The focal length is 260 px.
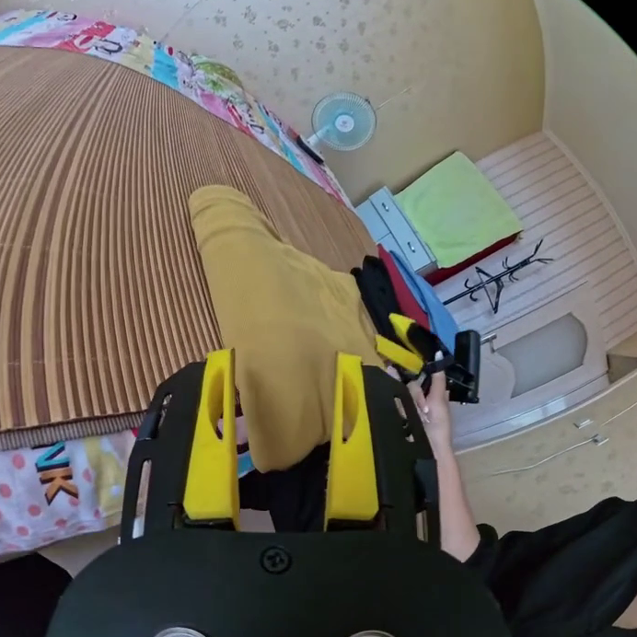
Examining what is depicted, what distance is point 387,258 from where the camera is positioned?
74.7cm

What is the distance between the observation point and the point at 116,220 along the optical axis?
0.20 meters

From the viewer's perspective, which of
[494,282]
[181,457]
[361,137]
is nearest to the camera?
[181,457]

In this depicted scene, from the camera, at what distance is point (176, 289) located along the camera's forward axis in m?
0.23

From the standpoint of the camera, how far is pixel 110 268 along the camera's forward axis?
0.18 m

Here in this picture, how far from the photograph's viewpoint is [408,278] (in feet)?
2.38

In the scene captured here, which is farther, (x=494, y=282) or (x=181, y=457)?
(x=494, y=282)

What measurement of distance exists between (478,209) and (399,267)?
1.87 m

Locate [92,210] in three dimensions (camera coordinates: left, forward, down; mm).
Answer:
(214, 182, -117)

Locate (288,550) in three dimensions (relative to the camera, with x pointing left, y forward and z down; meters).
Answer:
(0.005, 0.040, 0.049)

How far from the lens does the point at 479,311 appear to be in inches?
82.50

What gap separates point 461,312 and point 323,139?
178.7cm

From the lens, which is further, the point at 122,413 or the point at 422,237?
the point at 422,237

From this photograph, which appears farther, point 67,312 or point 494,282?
point 494,282

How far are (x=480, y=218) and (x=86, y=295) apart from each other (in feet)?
8.34

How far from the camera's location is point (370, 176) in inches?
82.50

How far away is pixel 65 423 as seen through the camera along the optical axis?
10.5cm

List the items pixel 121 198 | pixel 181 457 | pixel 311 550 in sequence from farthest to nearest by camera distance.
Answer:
pixel 121 198, pixel 181 457, pixel 311 550

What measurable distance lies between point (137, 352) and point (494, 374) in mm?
2575

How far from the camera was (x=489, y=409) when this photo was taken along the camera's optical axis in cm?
201.6

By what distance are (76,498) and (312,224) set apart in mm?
700

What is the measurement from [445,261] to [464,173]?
0.88 metres

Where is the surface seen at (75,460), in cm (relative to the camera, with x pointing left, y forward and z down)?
(15.4, 10.0, 8.5)
